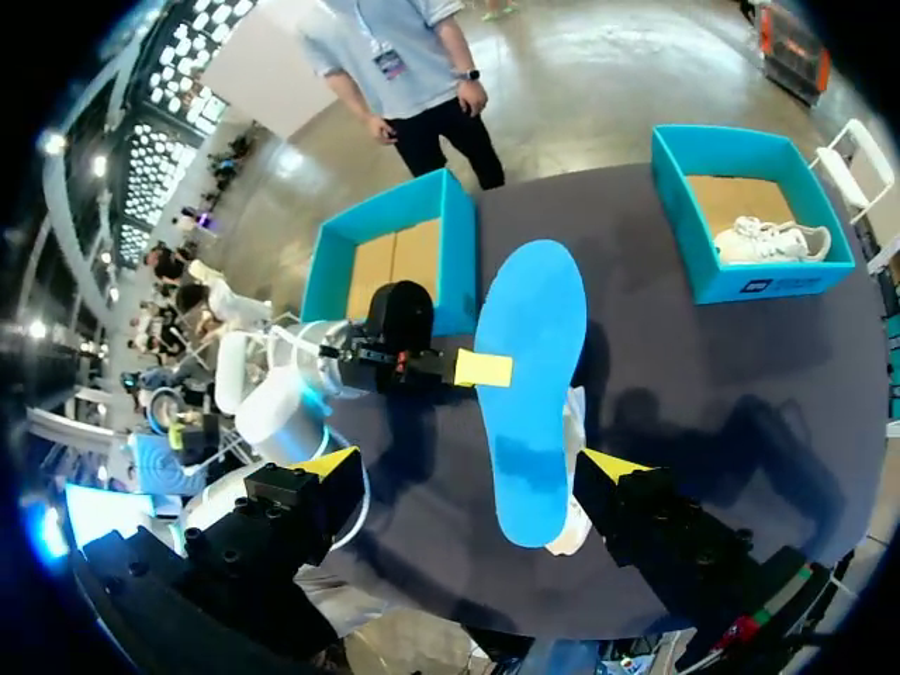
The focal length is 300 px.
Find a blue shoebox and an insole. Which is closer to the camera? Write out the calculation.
Blue shoebox: at (685, 148), depth ~ 35.5 cm
Insole: at (532, 322), depth ~ 21.8 cm
Depths: 21.8 < 35.5
Closer to the camera: insole
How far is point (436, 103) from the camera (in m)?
0.74
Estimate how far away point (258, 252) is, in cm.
292.6
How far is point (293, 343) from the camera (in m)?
0.31
